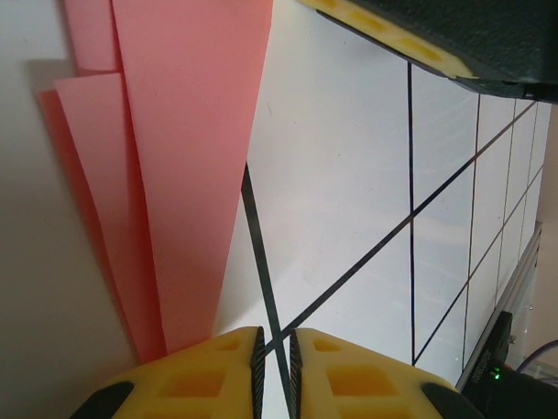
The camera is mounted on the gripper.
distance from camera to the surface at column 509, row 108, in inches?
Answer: 11.5 in
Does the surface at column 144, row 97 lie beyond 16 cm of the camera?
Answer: nope
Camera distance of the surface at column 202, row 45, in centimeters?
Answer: 7.9 cm
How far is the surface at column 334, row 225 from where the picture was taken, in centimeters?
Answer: 13.1 cm
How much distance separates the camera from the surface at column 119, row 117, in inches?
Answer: 2.7 in
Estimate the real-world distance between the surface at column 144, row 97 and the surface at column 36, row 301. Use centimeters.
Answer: 4.3 cm
